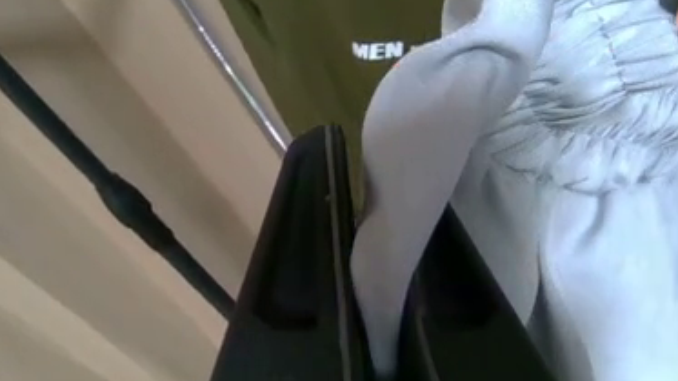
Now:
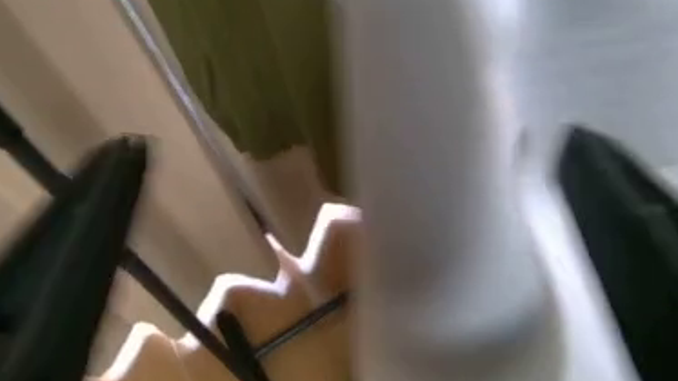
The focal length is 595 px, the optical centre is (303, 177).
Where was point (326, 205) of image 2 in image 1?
hidden
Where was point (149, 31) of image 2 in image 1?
[280, 133]
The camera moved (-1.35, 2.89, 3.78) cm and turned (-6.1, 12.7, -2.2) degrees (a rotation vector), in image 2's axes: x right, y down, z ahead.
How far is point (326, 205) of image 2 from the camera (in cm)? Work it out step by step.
Match in image 1: hidden, so can't triangulate
Estimated depth ≈ 121.3 cm
